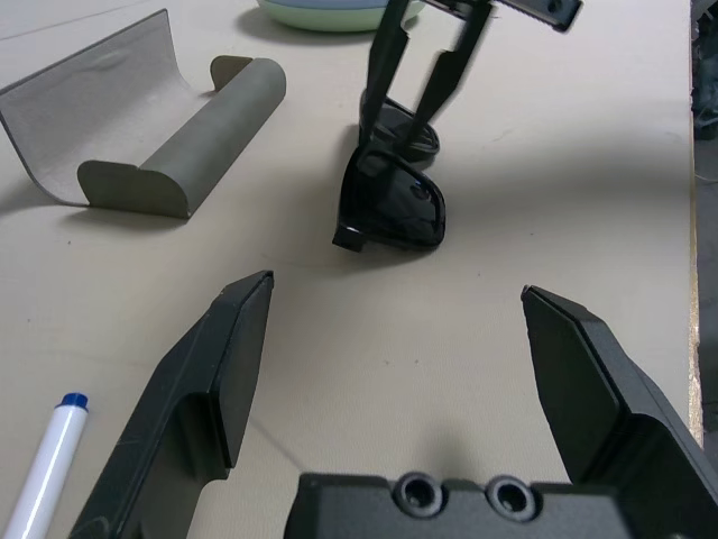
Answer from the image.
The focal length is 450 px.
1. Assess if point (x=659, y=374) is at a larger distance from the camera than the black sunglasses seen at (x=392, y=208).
no
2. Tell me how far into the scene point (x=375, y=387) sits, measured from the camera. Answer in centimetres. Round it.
16 cm
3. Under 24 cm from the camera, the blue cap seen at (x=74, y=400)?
yes
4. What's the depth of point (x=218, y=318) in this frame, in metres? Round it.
0.10 m
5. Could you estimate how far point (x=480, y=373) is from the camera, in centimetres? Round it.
17 cm
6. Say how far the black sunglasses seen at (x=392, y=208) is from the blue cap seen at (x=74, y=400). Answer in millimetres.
149 mm
